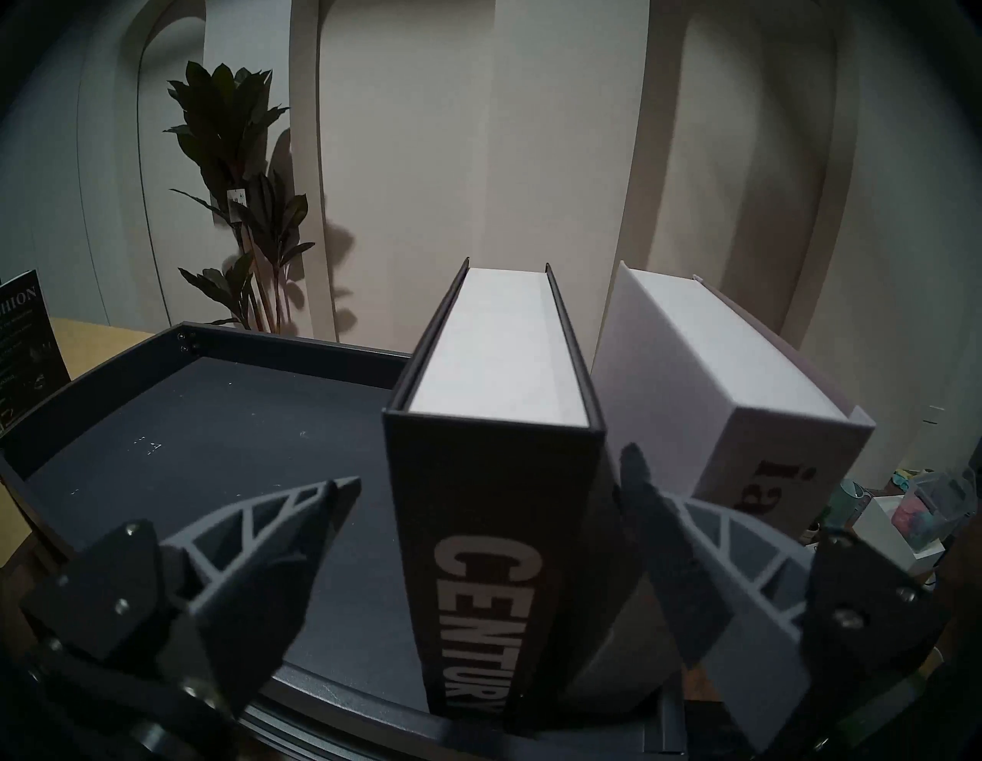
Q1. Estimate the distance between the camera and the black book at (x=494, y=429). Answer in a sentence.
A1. The distance from the camera to the black book at (x=494, y=429) is 81 mm.

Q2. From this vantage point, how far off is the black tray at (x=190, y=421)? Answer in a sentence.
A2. The black tray at (x=190, y=421) is at a depth of 411 mm.

